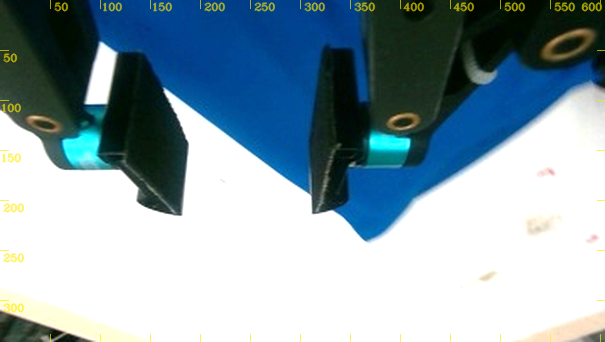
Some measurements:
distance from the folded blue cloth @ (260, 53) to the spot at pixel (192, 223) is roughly 13.1 cm
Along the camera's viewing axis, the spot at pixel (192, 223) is 24.8 cm out.
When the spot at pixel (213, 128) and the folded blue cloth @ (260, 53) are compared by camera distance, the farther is the spot at pixel (213, 128).
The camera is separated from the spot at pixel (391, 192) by 24.1 cm.
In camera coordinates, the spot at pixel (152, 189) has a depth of 8.8 cm.
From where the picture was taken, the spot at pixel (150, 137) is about 8.7 cm away.
